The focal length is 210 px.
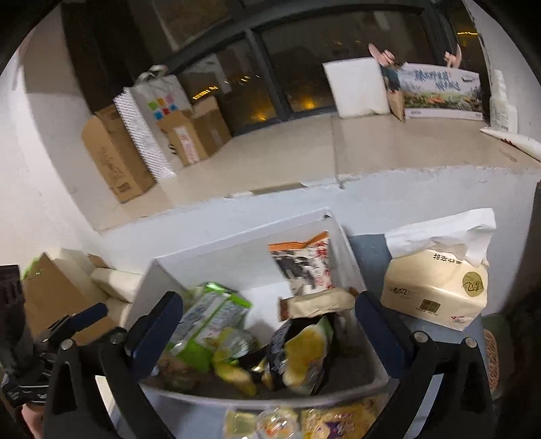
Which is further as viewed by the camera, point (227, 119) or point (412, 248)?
point (227, 119)

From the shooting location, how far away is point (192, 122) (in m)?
0.590

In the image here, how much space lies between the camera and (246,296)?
0.334 meters

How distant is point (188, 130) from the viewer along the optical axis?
0.609 metres

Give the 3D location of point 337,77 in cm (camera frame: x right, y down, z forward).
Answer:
(19.8, -43.5, 43.4)

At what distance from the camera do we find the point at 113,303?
88.7cm

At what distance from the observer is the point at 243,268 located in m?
0.309

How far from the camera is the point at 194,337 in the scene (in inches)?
8.75

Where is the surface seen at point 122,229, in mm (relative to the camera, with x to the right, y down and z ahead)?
(-465, -13, 553)

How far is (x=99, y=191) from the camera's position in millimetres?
672

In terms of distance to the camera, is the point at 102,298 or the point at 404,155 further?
the point at 102,298

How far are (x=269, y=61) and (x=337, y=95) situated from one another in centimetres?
32.0

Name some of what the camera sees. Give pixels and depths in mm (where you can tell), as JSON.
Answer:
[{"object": "green packet", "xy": [210, 314], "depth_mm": 262}, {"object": "yellow packet", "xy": [304, 355], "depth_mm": 153}, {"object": "tissue pack", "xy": [436, 290], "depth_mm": 153}, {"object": "white open box", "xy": [237, 233]}, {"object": "beige bar wrapper", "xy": [321, 302], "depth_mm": 176}]

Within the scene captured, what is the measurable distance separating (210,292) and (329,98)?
2.495 ft

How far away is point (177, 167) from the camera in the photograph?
695 mm

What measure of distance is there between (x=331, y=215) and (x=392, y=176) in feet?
0.385

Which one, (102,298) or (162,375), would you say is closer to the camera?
(162,375)

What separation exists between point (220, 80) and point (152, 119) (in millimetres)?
325
